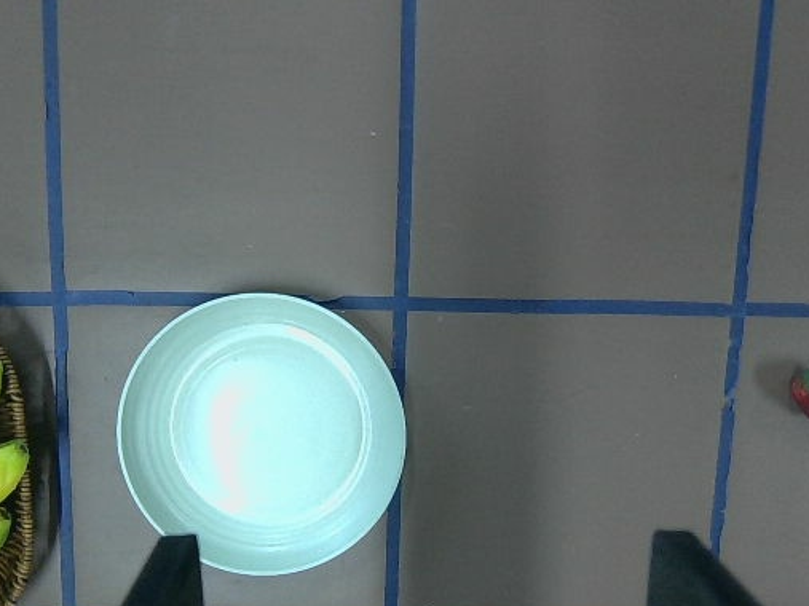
range to the plate located at [264, 429] from gripper tips (cm):
37.8
